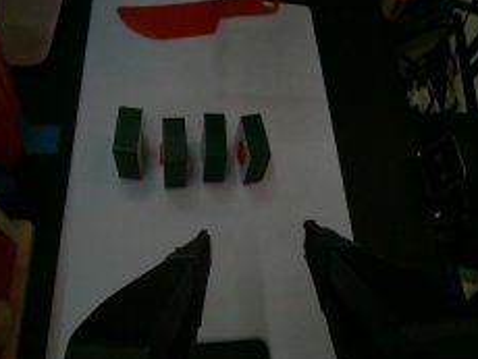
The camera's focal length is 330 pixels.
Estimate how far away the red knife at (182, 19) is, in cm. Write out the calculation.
True span ≈ 17.4 cm
Opposite edges: (128, 25), (277, 10)
Span in pixels = √((277 - 128)² + (25 - 10)²) = 150 px
Depth = focal length × true span / span in pixels = 330 × 17.4 / 150 = 38.3 cm
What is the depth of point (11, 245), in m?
0.241
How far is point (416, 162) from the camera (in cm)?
36.2
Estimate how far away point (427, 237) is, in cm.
33.3
